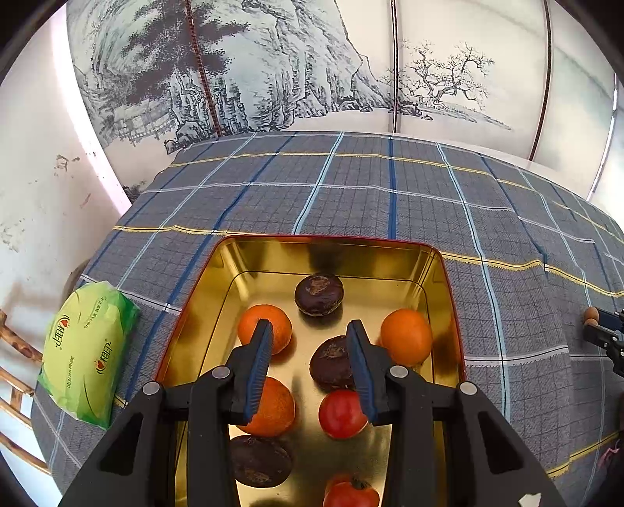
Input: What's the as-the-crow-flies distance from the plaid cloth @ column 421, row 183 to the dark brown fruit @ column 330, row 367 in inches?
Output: 11.4
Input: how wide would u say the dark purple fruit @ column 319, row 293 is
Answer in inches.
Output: 1.5
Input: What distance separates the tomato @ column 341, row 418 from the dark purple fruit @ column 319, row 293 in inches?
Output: 3.5
